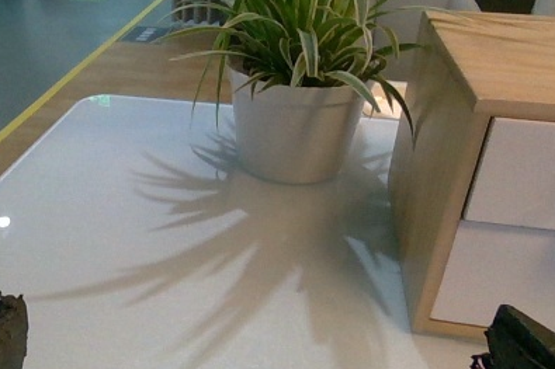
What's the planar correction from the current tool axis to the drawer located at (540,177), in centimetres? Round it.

right 22 centimetres; down 10 centimetres

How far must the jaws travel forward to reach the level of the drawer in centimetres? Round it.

25 centimetres

